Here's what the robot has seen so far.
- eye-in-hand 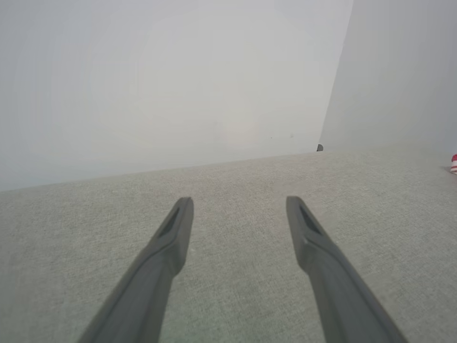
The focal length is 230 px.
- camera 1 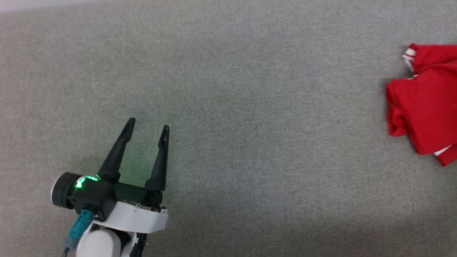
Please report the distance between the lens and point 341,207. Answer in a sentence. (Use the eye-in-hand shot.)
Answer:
Along the camera's viewing axis, point 341,207 is 9.8 inches out.
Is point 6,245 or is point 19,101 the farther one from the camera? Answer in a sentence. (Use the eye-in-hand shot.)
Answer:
Of point 6,245 and point 19,101, the one with the larger depth is point 19,101.
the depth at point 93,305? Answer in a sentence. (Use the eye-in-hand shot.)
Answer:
The camera's distance to point 93,305 comes out to 6.2 inches.
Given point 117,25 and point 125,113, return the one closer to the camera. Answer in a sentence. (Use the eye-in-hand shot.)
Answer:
Of point 117,25 and point 125,113, the one in front from the camera's view is point 117,25.
